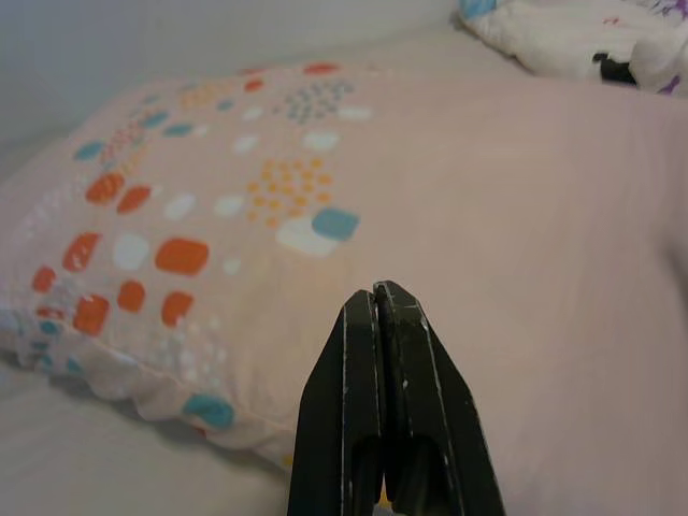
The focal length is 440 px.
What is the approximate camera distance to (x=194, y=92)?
39.5 cm

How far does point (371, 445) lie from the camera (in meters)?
0.066

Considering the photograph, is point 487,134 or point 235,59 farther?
point 235,59

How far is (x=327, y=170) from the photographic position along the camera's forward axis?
0.275 m

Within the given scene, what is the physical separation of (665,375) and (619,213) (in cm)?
9.3

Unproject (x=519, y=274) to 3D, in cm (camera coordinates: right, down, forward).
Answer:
(9.2, 0.8, 23.3)

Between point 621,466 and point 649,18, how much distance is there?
29.41 inches

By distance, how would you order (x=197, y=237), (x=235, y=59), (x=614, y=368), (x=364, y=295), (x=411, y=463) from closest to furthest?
(x=411, y=463), (x=364, y=295), (x=614, y=368), (x=197, y=237), (x=235, y=59)

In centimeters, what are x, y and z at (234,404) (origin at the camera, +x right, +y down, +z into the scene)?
(-5.7, 7.4, 22.6)

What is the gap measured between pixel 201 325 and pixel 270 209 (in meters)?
0.078

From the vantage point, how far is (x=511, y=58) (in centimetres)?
72.8

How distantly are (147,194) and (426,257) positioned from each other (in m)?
0.194

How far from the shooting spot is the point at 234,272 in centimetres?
24.7

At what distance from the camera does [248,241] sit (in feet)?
0.835

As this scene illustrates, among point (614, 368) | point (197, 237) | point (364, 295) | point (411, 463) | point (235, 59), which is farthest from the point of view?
point (235, 59)

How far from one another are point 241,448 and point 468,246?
0.166 metres

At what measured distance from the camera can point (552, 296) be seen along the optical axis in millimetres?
228

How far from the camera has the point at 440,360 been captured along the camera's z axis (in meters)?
0.074

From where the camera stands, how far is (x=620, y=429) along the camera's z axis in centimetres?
20.7

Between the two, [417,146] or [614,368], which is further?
[417,146]

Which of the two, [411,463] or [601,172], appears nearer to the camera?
[411,463]

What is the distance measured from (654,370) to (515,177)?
126 mm

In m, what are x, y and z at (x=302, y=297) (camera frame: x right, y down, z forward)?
(-0.023, 0.020, 0.233)
